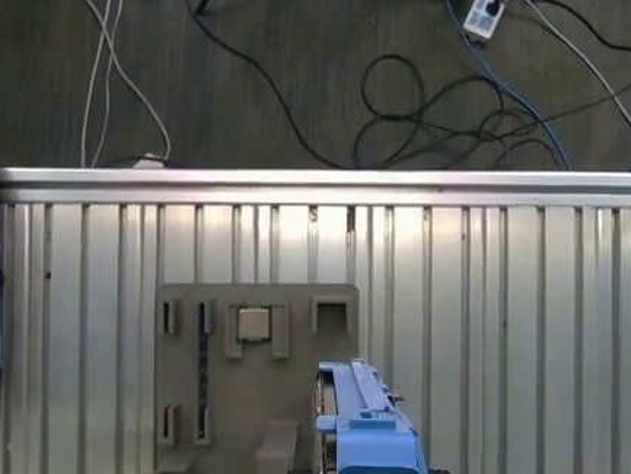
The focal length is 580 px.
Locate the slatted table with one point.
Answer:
[564, 355]

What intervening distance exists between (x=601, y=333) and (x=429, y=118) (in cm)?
96.1

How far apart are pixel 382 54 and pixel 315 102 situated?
0.685ft

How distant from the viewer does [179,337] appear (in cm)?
59.3

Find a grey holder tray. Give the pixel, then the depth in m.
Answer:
[257, 384], 0.587 m

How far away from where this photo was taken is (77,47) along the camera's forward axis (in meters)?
1.51

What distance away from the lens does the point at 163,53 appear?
4.913 feet

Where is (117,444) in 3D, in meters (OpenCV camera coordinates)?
(-0.207, 0.217, 0.594)

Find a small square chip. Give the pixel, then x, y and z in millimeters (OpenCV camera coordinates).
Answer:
(251,325), at (-65, 90, 583)

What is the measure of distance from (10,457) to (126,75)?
43.92 inches

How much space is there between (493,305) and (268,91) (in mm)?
1032

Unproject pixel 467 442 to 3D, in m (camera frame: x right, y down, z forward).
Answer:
(0.158, 0.214, 0.587)

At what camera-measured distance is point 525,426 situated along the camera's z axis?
1.925 feet

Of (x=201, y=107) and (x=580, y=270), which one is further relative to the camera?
(x=201, y=107)

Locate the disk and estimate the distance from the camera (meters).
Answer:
(369, 448), 0.126 meters

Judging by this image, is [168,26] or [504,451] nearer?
[504,451]

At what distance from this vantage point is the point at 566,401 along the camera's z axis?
1.929 feet

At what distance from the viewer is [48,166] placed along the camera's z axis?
4.865 ft

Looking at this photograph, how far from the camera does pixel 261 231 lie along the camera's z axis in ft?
2.00

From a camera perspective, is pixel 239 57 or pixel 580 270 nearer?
pixel 580 270

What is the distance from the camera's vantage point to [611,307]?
59.5cm
